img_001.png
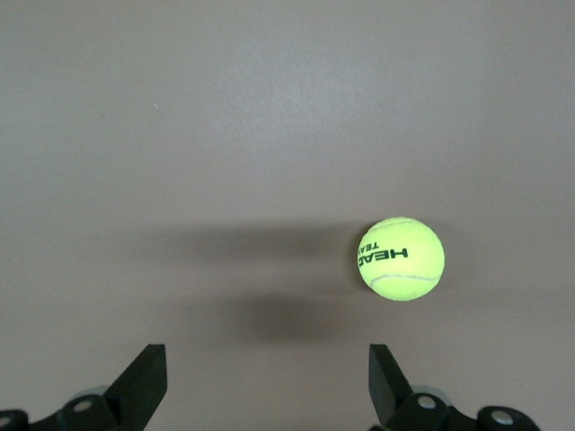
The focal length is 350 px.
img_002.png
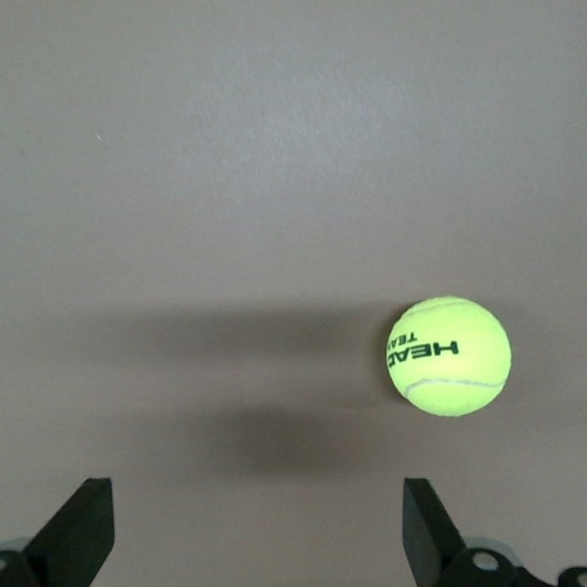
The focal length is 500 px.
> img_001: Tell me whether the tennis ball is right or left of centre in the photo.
right
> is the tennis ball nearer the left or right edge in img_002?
right
